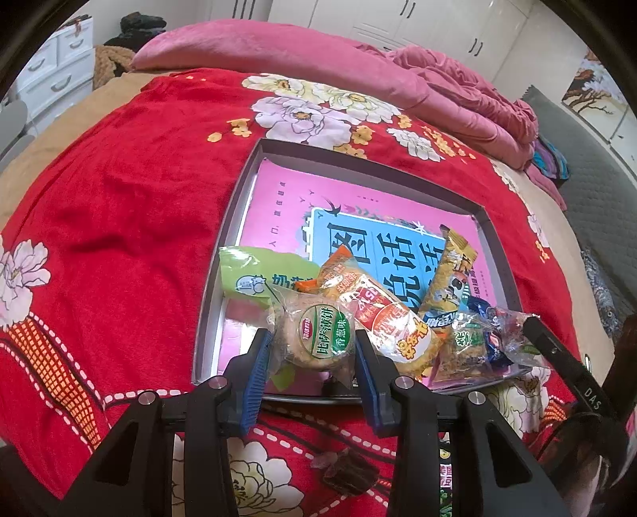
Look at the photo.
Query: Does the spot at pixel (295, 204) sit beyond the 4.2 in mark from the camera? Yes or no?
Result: yes
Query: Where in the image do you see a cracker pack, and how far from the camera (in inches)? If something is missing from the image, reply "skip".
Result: (317, 340), 4.1 in
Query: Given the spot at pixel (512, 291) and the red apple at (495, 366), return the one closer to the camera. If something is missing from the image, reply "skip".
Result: skip
